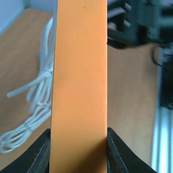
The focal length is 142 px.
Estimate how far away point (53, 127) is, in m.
0.078
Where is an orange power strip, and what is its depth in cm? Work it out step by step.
Pixel: (78, 82)
Edges: (53, 86), (106, 86)
Size in pixels = 106 − 53 = 53 px
True size ≈ 3.1 cm
Distance = focal length × true size / size in pixels = 142 × 3.1 / 53 = 8.3 cm
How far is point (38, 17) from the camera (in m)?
0.718
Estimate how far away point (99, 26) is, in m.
0.085
